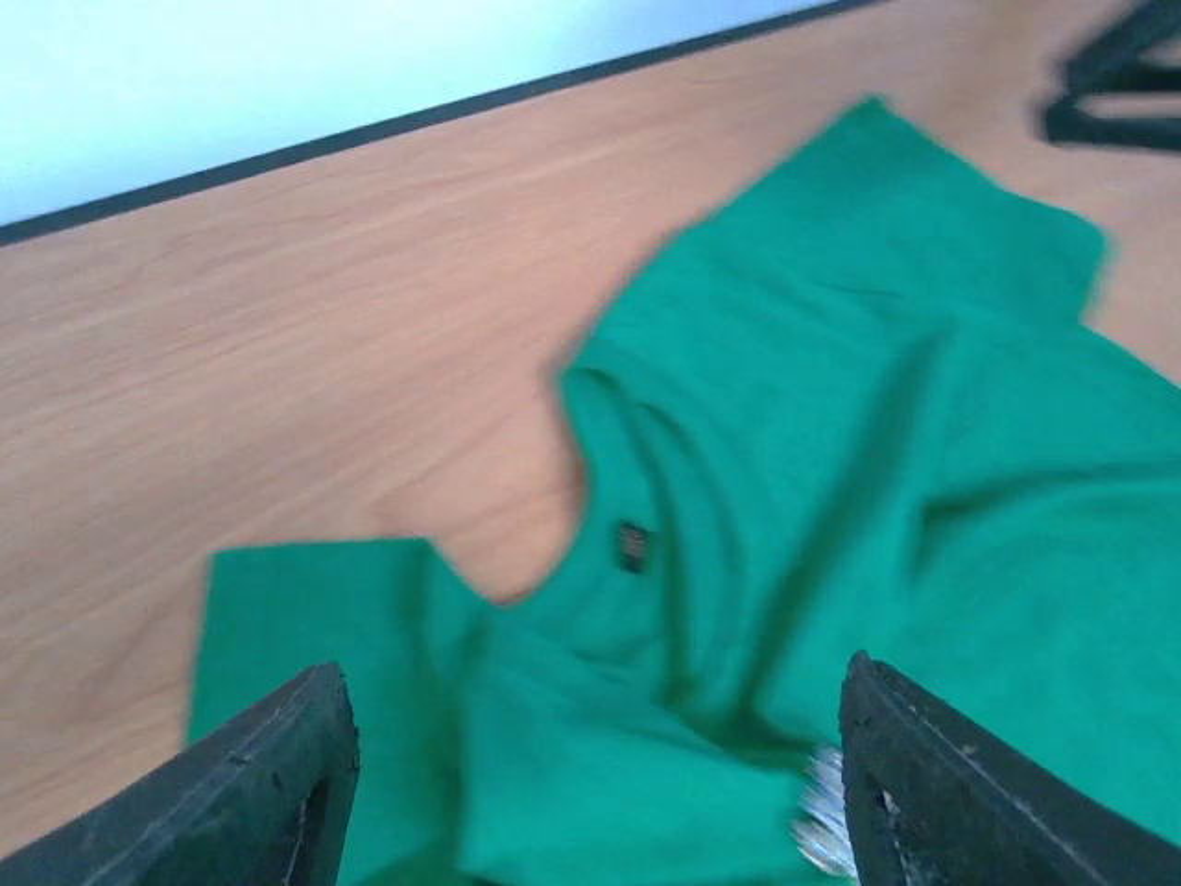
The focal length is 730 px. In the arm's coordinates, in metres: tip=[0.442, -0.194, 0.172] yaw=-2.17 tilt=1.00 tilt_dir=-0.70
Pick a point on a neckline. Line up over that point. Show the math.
Neckline: pixel (604, 514)
Spot straight below the gripper: (523, 808)
Error right in the picture: about 0.027 m
Error up in the picture: about 0.107 m
Picture right, in the arm's axes = (cos(yaw), sin(yaw)) = (cos(-2.17), sin(-2.17)) = (-0.564, -0.826)
Picture up, in the arm's axes = (-sin(yaw), cos(yaw)) = (0.826, -0.564)
Move = error right * picture right + error up * picture up = 0.027 * (-0.564, -0.826) + 0.107 * (0.826, -0.564) = (0.073, -0.083) m
New position = tip + move = (0.442, -0.194) + (0.073, -0.083) = (0.515, -0.277) m
Distance to move = sqrt(0.073^2 + (-0.083)^2) = 0.111 m
Lined up before the move (within 0.02 m)? 0.111 >= 0.02, so no
